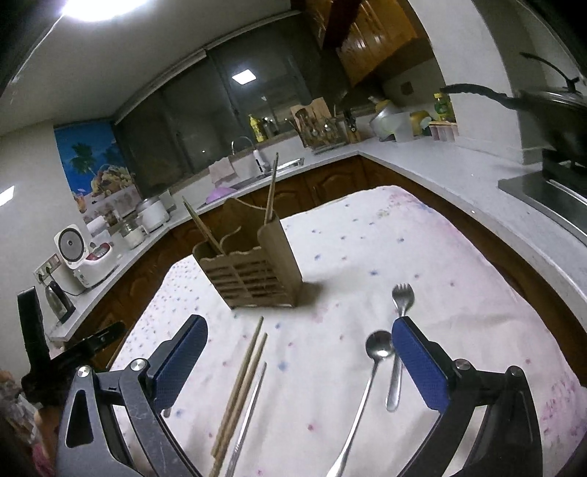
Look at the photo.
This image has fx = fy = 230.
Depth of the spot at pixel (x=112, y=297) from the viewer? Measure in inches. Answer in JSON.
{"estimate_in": 35.0}
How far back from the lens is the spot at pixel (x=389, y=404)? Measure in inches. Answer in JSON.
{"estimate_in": 6.8}
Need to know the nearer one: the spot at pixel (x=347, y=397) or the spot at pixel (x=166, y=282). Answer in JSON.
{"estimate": "spot at pixel (x=347, y=397)"}
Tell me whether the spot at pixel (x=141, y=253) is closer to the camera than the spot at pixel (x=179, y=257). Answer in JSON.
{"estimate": true}
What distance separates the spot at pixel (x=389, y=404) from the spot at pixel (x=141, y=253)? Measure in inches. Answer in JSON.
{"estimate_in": 58.4}
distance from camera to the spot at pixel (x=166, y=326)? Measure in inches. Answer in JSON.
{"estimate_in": 17.2}
